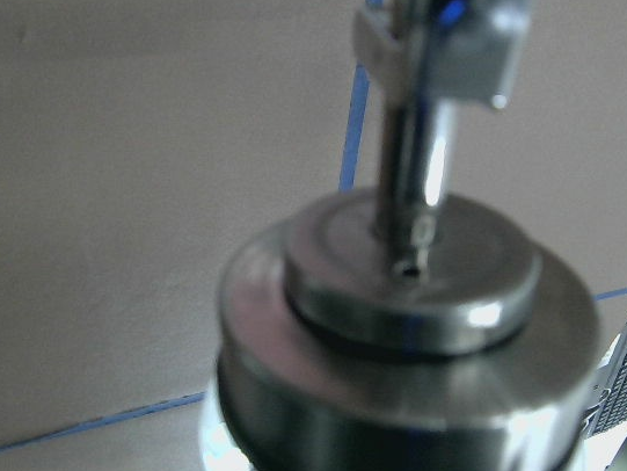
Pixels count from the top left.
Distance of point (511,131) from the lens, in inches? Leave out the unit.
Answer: 14.6
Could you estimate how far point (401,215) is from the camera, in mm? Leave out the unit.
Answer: 151
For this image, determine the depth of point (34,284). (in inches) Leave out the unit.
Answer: 12.0
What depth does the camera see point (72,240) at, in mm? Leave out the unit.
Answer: 297
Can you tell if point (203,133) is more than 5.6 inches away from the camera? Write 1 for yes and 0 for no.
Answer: 1
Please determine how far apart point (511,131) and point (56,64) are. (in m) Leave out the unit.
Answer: 0.283
